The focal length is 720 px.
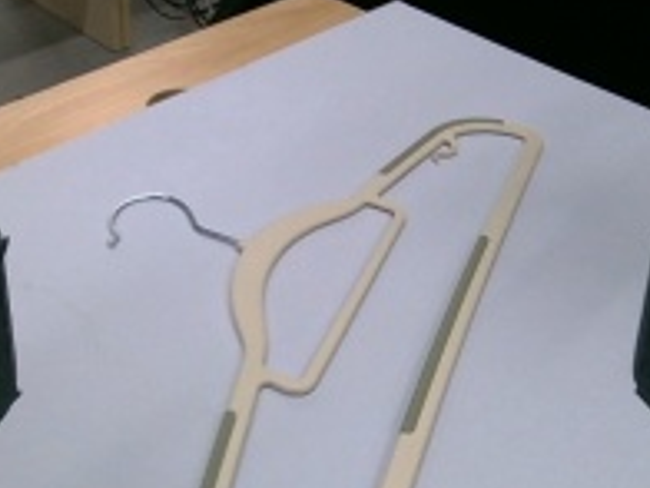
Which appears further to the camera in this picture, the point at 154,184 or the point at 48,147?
the point at 48,147

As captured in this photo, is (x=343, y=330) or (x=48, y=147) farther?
(x=48, y=147)

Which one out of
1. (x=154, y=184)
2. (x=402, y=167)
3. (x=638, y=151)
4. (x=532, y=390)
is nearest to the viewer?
(x=532, y=390)

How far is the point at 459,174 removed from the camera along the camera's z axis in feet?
1.573

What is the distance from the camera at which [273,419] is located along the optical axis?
0.325 m

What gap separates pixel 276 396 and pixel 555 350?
0.473 feet

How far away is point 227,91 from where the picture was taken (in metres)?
0.525

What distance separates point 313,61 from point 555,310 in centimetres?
28.3

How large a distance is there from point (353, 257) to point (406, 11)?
1.107 feet

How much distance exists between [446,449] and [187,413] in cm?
11.5

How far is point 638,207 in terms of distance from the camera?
0.473m

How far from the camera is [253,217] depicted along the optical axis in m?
0.425

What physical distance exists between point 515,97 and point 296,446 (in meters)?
0.354

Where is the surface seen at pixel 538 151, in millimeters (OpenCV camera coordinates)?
(145, -64, 509)

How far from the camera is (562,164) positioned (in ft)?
1.642

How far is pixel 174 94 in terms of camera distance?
0.553 meters

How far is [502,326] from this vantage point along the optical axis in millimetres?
384

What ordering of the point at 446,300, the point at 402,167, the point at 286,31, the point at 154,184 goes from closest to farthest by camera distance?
the point at 446,300, the point at 154,184, the point at 402,167, the point at 286,31

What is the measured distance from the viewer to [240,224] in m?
0.420

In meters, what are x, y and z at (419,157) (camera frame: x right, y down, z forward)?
(0.061, -0.058, 0.487)

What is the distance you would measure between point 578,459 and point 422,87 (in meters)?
0.313

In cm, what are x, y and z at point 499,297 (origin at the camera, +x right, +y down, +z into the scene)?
(9.2, 2.8, 40.1)

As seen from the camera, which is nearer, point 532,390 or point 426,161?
point 532,390
